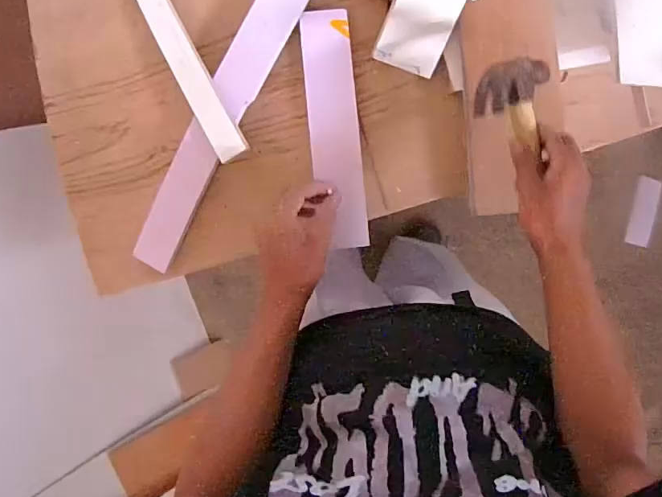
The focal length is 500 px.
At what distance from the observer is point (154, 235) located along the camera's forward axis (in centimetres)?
62.8

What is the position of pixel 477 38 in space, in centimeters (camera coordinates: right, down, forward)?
(18.1, -25.6, 55.0)

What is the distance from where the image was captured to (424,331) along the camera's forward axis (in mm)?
520

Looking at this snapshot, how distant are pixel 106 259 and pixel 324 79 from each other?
0.399m

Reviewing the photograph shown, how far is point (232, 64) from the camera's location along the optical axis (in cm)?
57.2

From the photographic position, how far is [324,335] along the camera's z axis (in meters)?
0.545

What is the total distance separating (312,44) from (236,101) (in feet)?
0.400

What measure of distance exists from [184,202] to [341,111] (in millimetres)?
230

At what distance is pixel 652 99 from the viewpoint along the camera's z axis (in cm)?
60.6

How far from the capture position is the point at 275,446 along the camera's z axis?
1.411 ft

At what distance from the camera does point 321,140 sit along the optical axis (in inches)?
23.92

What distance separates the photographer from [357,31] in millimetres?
592

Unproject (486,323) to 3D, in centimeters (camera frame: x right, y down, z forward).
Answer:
(17.8, 8.8, 54.7)

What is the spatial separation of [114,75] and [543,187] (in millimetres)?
571

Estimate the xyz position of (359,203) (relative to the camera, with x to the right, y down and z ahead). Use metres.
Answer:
(0.036, -0.056, 0.623)

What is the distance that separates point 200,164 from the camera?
59.2cm
